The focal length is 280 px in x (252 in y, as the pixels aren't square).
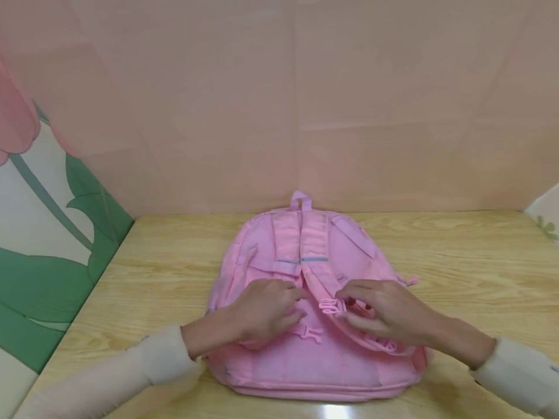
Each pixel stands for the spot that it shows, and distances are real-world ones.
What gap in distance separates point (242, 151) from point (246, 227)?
7.93 inches

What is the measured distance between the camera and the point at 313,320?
0.491 meters

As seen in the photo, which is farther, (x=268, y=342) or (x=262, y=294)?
(x=268, y=342)

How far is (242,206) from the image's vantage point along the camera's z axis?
75.1 cm

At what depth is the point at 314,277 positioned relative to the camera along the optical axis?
531 millimetres

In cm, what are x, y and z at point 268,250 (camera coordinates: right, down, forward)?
(-2.6, 10.1, 61.2)

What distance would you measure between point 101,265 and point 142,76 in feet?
1.649

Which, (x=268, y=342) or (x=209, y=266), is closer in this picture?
(x=268, y=342)

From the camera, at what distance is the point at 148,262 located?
2.134 ft

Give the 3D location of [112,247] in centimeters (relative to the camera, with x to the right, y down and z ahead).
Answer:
(-45.2, 11.7, 69.4)

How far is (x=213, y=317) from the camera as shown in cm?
36.9

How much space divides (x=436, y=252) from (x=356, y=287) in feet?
1.036

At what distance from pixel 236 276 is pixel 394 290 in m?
0.293

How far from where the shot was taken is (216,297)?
0.531 meters

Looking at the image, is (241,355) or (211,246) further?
(211,246)

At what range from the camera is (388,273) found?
1.903ft

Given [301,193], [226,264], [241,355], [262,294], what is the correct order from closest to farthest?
1. [262,294]
2. [241,355]
3. [226,264]
4. [301,193]

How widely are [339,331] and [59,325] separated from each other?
0.549m

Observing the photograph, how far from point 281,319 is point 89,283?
0.497m

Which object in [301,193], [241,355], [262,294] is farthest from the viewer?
[301,193]

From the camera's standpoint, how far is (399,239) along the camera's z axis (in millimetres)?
687

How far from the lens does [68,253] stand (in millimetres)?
1532

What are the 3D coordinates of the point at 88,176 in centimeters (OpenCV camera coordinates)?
(-46.2, -9.1, 61.2)
